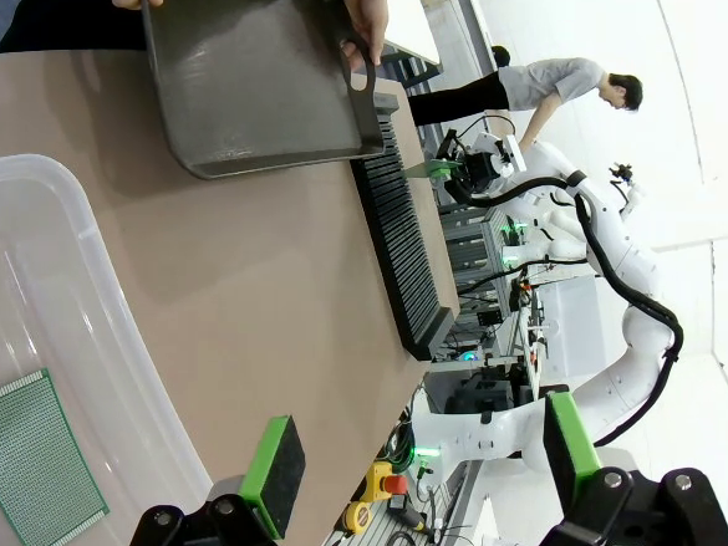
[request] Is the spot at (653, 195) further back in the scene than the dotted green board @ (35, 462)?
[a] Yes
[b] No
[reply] a
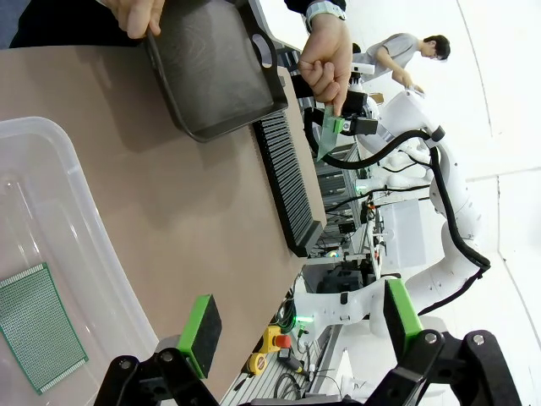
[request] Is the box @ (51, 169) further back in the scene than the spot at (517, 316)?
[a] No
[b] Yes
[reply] a
